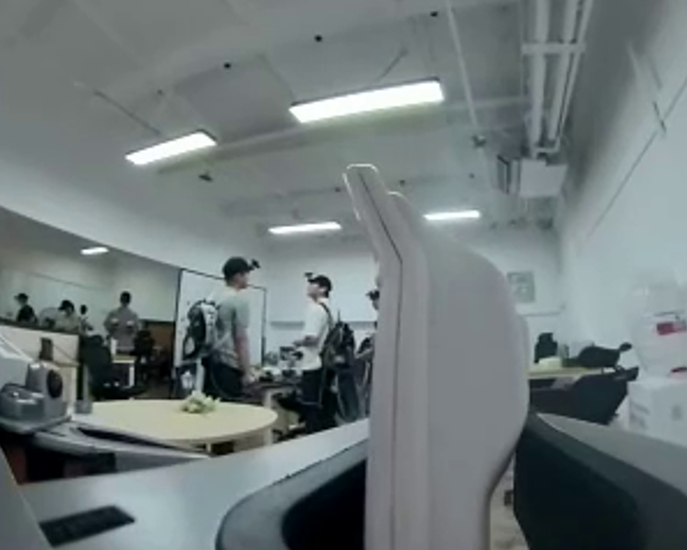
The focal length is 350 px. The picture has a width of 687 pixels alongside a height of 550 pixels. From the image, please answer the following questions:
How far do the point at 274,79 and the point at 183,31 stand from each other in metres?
1.013

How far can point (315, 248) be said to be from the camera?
19.770 feet

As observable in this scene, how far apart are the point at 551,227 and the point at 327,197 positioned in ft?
12.020

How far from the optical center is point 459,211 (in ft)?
16.439

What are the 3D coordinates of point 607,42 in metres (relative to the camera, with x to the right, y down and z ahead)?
(1.802, -1.746, 1.711)

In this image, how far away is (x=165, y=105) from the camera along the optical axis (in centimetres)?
410.2

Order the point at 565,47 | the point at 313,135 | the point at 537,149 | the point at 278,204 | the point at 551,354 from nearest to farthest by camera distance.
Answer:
the point at 565,47
the point at 537,149
the point at 313,135
the point at 551,354
the point at 278,204

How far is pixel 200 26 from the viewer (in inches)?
115.46

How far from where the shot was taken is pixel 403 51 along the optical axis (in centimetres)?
284.5

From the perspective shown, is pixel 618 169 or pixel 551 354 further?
pixel 551 354

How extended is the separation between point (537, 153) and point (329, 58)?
2.272 m

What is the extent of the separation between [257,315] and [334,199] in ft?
7.195

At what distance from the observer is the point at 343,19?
265.2 cm

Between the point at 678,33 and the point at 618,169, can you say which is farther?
the point at 618,169

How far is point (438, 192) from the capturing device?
16.157 ft

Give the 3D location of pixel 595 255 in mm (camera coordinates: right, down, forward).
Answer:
(2402, -151, 2773)

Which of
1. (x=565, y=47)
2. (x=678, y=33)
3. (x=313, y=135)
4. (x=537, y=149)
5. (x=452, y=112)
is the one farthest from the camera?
(x=313, y=135)

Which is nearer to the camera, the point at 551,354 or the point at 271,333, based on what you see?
the point at 551,354

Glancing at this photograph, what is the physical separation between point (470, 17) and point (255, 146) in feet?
10.204

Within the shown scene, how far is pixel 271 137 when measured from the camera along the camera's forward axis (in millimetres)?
4288

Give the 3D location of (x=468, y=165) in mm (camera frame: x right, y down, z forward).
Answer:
(1558, -1438, 4189)

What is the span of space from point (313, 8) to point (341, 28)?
11.90 inches

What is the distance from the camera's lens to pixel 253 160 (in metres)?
4.855
